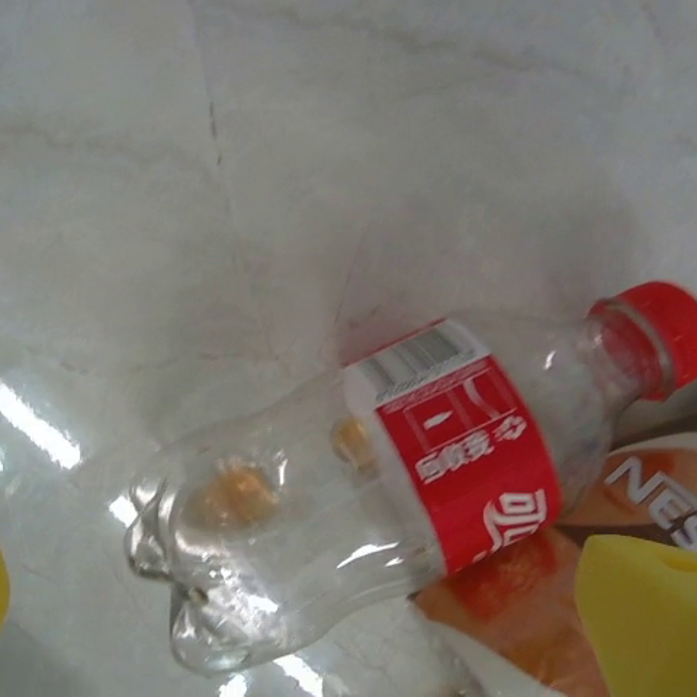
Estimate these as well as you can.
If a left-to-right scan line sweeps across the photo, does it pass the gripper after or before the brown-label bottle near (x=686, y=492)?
before
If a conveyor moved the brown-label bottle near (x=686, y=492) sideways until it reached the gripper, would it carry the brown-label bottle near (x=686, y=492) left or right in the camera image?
left
